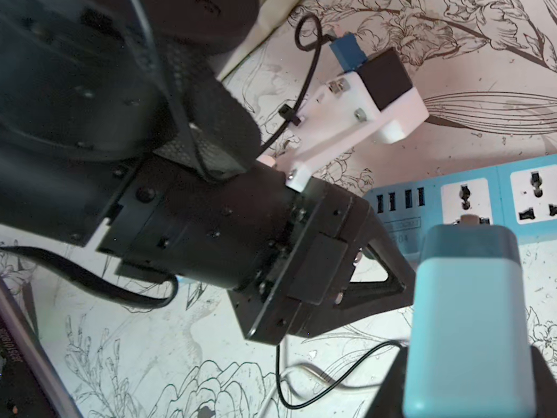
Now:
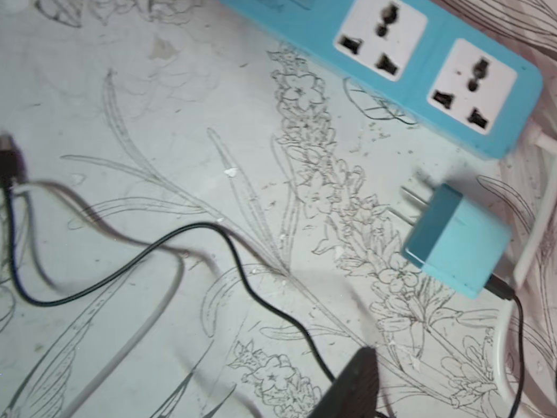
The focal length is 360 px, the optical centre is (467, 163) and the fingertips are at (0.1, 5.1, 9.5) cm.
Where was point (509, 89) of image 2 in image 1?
out of view
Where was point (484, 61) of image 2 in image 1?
[534, 174]
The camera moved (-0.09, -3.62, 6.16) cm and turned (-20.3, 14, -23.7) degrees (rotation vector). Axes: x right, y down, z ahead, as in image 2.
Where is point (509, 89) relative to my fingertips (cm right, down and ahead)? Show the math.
In image 1: out of view, so can't triangulate
Depth by eye ≈ 17.7 cm
Right of the camera ≈ 2.1 cm
Down from the camera ≈ -3.4 cm
From the fingertips = (right, down, depth) - fingertips = (2.1, -3.4, 17.7) - (0.1, 5.1, 9.5) = (2.0, -8.5, 8.2) cm
Would closing now pinch that exact spot? no
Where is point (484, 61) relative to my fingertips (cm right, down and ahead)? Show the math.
In image 1: (534, 174)
Lens distortion: small, but non-square pixels can throw off triangulation
Depth by eye ≈ 17.5 cm
Right of the camera ≈ 0.8 cm
Down from the camera ≈ -4.6 cm
From the fingertips = (right, down, depth) - fingertips = (0.8, -4.6, 17.5) - (0.1, 5.1, 9.5) = (0.7, -9.7, 8.0) cm
Would closing now pinch that exact spot? no
